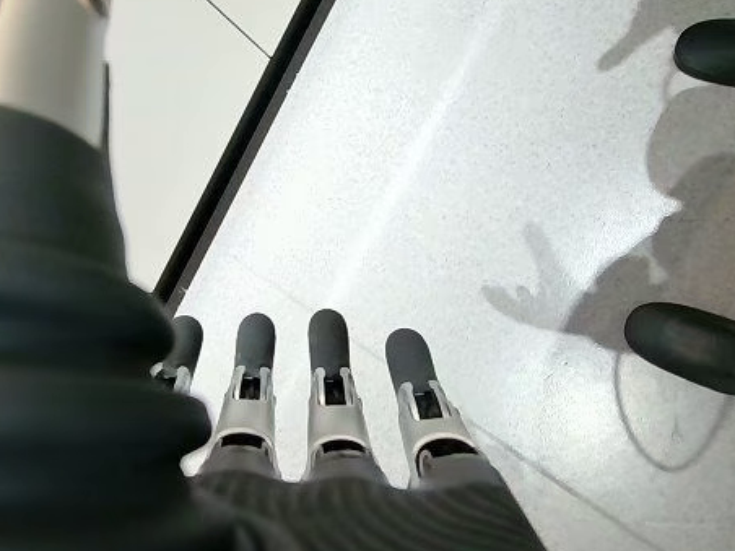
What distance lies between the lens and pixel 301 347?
2.466 feet

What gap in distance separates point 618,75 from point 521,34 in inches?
5.02

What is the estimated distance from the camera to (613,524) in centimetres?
62.3

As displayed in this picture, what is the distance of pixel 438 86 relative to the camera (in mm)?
733

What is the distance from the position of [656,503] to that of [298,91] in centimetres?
67.7

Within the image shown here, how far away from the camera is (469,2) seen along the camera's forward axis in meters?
0.734

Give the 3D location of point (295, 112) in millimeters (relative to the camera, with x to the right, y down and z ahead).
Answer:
(-114, -262, 798)

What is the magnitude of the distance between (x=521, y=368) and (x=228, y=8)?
1.895 feet

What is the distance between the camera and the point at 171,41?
1.923 feet

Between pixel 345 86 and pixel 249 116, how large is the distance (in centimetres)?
15.5

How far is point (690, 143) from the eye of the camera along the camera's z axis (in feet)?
2.098

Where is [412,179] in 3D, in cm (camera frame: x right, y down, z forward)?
(6.0, -13.5, 72.9)

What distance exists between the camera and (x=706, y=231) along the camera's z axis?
0.626 metres

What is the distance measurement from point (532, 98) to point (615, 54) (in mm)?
96

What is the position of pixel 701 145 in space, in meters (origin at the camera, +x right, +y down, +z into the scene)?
(0.351, -0.145, 0.636)

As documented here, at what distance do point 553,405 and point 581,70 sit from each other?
401mm

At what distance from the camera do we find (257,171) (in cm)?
80.6

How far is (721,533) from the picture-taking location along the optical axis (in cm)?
59.9
